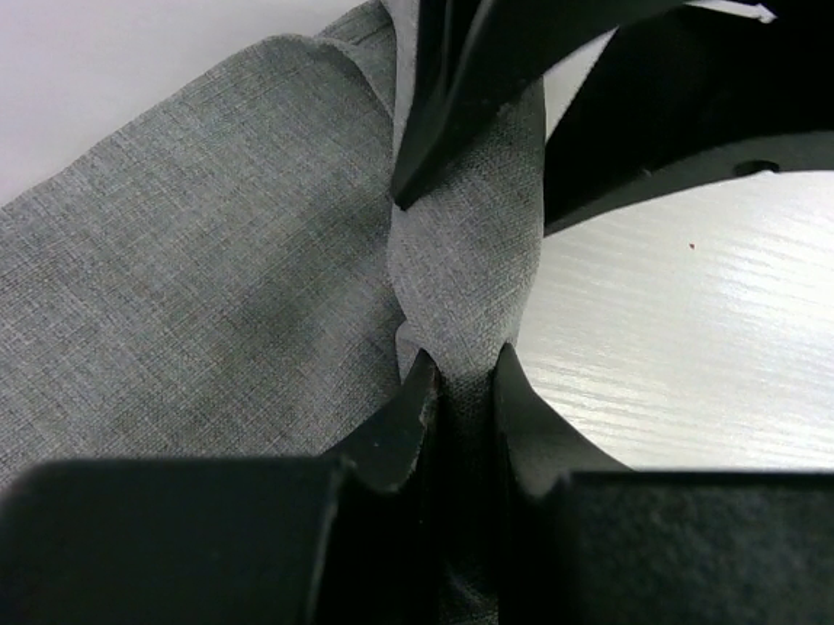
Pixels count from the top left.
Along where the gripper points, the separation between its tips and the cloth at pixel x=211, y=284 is 2.0cm.
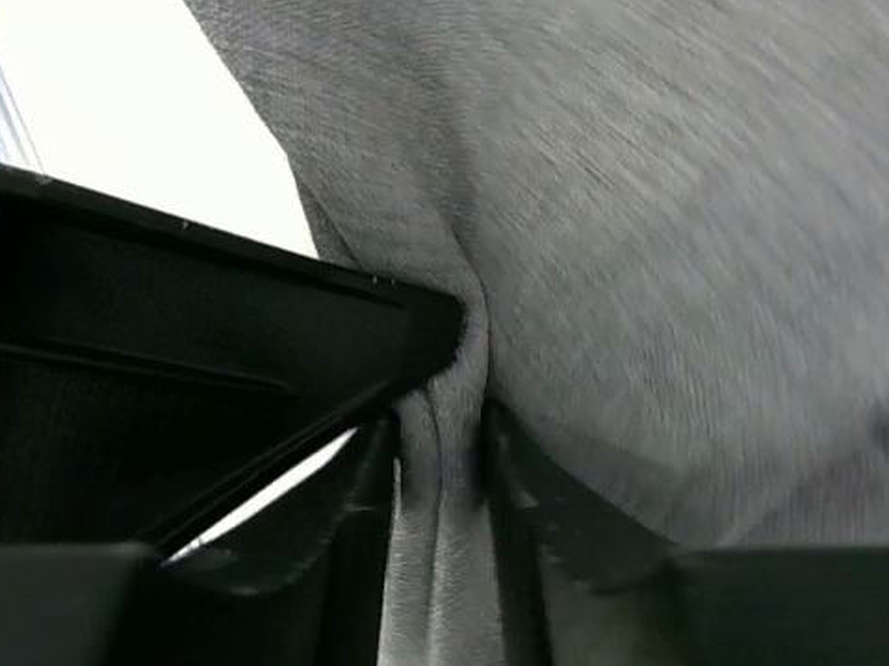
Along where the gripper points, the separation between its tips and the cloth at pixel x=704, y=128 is 0.6cm.
